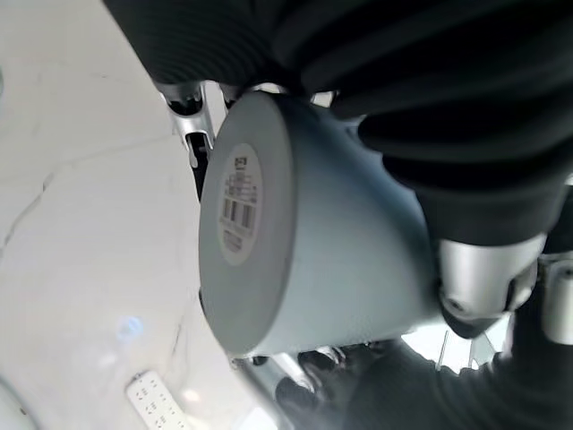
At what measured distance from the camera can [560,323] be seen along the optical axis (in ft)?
0.334

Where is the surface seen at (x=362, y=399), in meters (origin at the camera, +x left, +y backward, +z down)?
(-0.031, -0.123, 0.075)

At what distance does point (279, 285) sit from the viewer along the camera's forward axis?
0.069 m

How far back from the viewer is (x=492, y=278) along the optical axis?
7.8 cm

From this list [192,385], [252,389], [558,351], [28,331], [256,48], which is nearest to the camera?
[256,48]

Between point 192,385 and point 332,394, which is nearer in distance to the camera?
point 332,394

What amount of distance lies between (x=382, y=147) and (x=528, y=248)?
1.73 inches

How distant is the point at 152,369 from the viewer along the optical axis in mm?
691

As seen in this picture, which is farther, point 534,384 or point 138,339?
point 138,339

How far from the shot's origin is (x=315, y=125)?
7.7 cm

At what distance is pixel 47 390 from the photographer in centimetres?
56.5

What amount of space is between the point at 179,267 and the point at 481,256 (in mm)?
826

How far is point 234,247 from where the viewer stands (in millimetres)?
90

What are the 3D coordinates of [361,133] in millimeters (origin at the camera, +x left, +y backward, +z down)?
(-18, -71, -24)

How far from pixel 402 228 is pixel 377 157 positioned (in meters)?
0.023

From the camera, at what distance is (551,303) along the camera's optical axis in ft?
0.339

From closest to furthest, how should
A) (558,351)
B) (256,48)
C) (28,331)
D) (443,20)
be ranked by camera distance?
(443,20)
(256,48)
(558,351)
(28,331)

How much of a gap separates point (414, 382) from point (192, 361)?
2.496 ft

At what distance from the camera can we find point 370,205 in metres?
0.078

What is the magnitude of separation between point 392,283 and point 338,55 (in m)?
0.062

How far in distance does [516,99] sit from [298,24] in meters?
0.043

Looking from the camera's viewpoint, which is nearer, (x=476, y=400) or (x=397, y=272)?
(x=397, y=272)

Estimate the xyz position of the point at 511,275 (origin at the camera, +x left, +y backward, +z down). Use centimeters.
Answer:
(-6.0, -7.6, 1.2)
